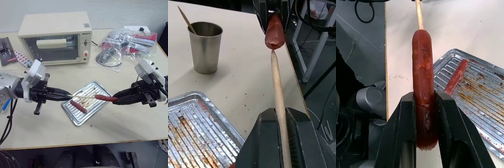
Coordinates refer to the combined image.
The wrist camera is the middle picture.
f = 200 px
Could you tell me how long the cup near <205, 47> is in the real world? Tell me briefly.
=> At full length, the cup near <205, 47> measures close to 10.2 centimetres.
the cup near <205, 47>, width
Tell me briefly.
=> The cup near <205, 47> measures 5.1 centimetres across.
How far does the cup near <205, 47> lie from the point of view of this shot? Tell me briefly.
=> The camera is separated from the cup near <205, 47> by 36.3 centimetres.
